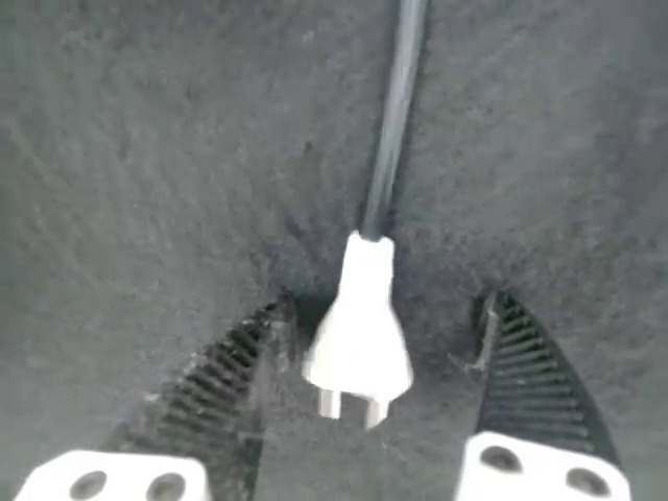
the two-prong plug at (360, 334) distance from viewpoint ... 0.117 metres
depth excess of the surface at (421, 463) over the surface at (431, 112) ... 0.060 metres
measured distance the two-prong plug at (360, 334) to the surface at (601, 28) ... 0.081 metres
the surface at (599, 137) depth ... 0.098 metres
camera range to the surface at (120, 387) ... 0.153 metres
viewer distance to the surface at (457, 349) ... 0.132 metres
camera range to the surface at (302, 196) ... 0.114 metres
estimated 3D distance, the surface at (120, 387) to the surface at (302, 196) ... 0.093 metres
